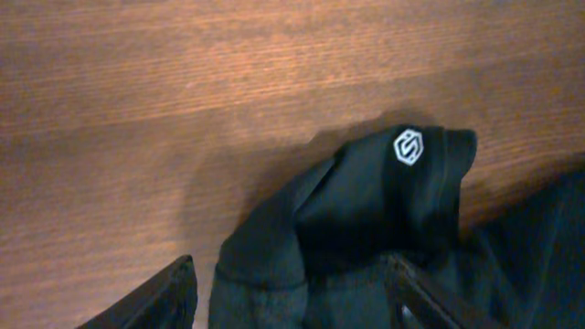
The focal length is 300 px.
Q: Who's farther from the camera here, pixel (x=492, y=278) or pixel (x=180, y=268)?
A: pixel (x=492, y=278)
Q: Find out if pixel (x=124, y=127) is farther than 9 centimeters from the camera
(yes/no)
A: yes
Q: What's the camera depth reading for pixel (x=335, y=192)?
A: around 16.5 centimeters
